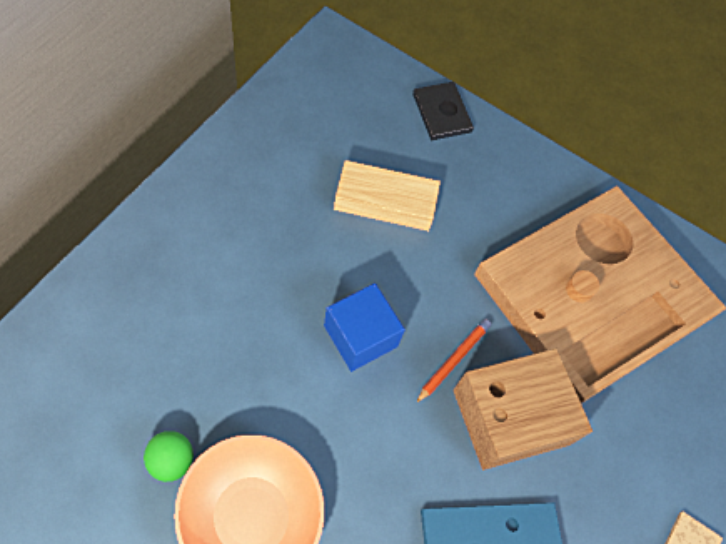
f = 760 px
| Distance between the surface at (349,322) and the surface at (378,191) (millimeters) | 149 millimetres |
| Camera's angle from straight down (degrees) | 25° |
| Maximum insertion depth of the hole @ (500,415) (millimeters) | 5 millimetres |
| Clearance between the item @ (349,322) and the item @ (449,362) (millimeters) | 40 millimetres |
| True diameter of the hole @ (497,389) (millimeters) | 14 millimetres |
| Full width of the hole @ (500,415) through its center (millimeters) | 12 millimetres |
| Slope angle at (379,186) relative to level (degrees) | 0° |
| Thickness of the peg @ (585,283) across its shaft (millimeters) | 24 millimetres |
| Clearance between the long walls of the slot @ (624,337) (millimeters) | 37 millimetres |
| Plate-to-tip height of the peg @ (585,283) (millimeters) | 16 millimetres |
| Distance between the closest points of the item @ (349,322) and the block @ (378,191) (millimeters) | 88 millimetres |
